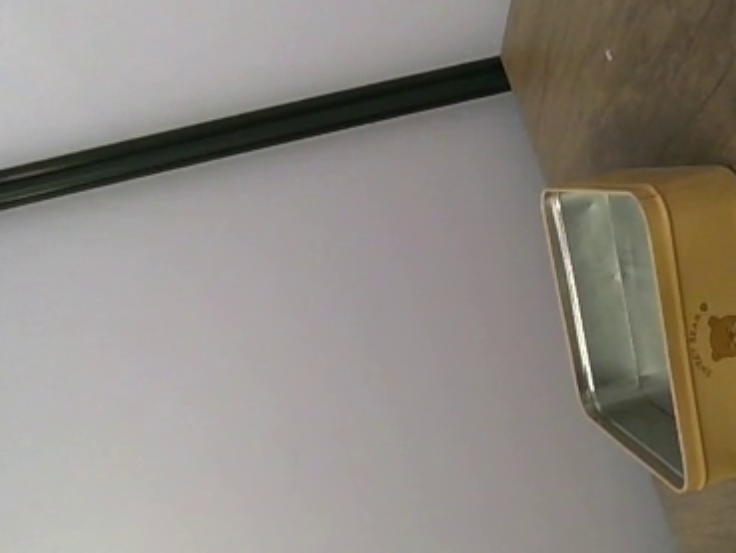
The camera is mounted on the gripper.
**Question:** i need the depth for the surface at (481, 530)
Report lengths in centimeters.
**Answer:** 69.3 cm.

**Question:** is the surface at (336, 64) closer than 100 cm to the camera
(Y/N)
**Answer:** Y.

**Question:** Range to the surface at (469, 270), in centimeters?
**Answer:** 79.1 cm.

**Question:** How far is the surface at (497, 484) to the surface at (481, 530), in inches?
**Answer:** 1.8 in.

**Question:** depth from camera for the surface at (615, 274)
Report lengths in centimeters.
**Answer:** 59.1 cm.

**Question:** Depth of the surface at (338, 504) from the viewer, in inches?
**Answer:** 28.0 in.

